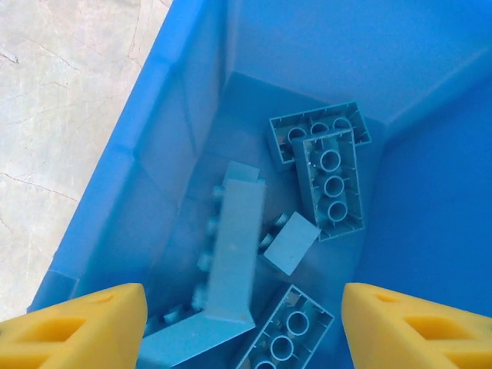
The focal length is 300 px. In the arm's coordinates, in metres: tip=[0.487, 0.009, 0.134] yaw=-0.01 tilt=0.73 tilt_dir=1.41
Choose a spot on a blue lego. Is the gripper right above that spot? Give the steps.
Blue lego: pixel (325, 157)
Where the gripper would land: (225, 286)
Offset right in the picture ≈ 0.060 m
Offset up in the picture ≈ 0.074 m
Picture right, in the arm's axes = (cos(yaw), sin(yaw)) = (cos(-0.01), sin(-0.01)) = (1.000, -0.010)
Picture up, in the arm's axes = (-sin(yaw), cos(yaw)) = (0.010, 1.000)
Move = offset right · picture right + offset up · picture up = 0.060 · (1.000, -0.010) + 0.074 · (0.010, 1.000) = (0.061, 0.073) m
Target = tip + move = (0.487, 0.009) + (0.061, 0.073) = (0.548, 0.082) m
Distance to move = √(0.061² + 0.073²) = 0.095 m
Lined up (within 0.02 m)? 0.095 ≥ 0.02, so no
